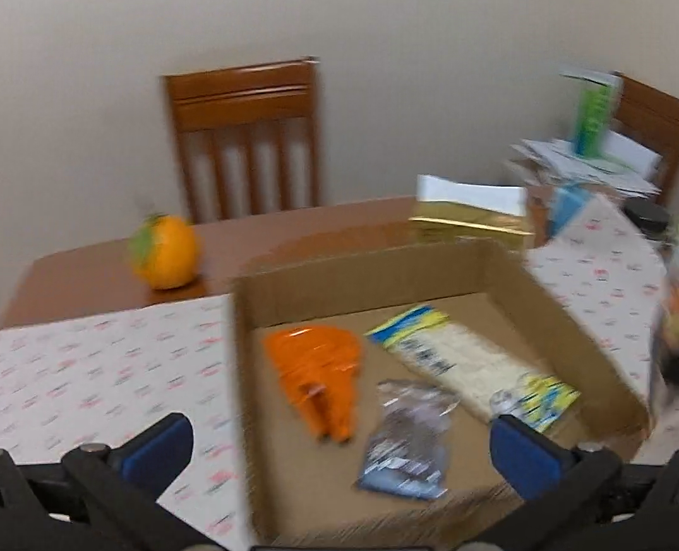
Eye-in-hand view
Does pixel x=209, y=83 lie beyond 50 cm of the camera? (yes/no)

Yes.

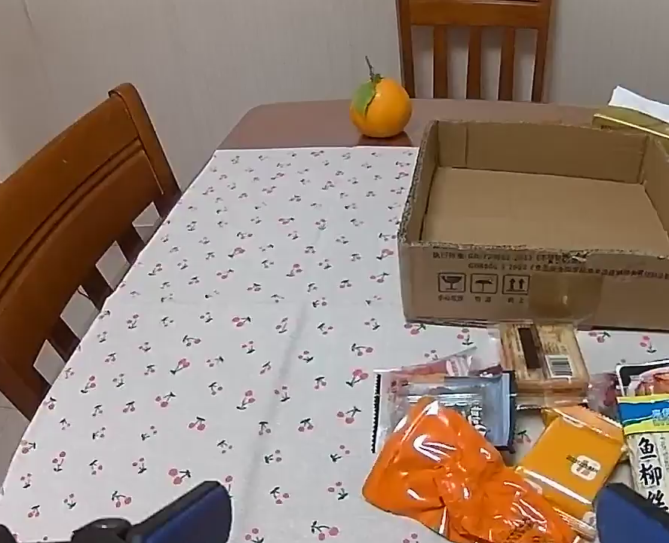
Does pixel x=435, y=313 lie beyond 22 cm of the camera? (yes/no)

Yes.

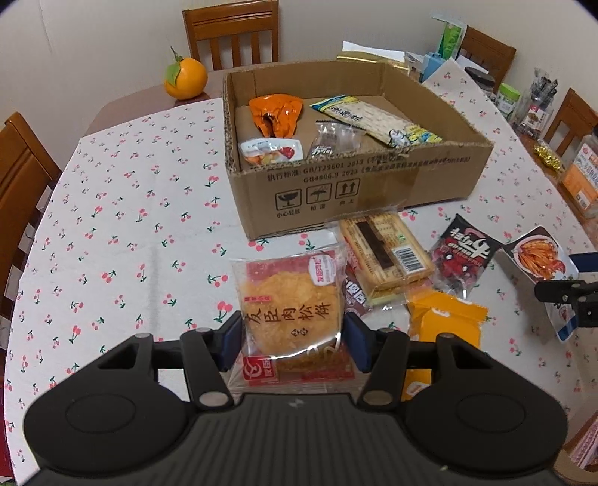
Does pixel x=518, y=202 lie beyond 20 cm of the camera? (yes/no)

Yes.

